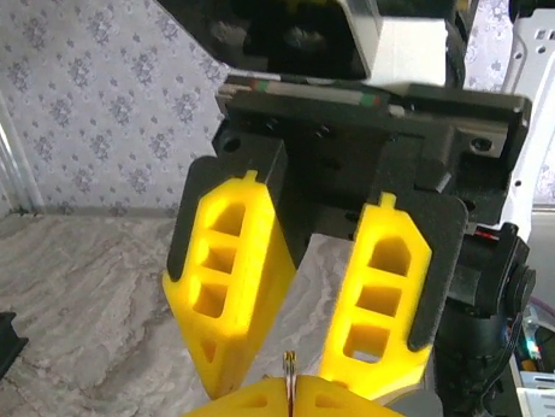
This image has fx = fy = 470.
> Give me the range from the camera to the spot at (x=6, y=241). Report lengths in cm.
The distance from the camera to the spot at (x=6, y=241) is 76.9 centimeters.
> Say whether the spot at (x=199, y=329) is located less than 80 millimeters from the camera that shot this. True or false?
False.
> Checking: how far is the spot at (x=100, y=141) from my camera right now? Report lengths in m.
The depth of the spot at (x=100, y=141) is 0.839 meters.
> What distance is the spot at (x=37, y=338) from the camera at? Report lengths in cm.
The estimated depth of the spot at (x=37, y=338) from the camera is 55.2 centimeters.
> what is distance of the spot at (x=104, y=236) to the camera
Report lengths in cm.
The range from the camera to the spot at (x=104, y=236) is 75.0 centimeters.
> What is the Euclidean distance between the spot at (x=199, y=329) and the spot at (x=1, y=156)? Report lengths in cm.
The estimated distance from the spot at (x=1, y=156) to the spot at (x=199, y=329) is 88.8 centimeters.
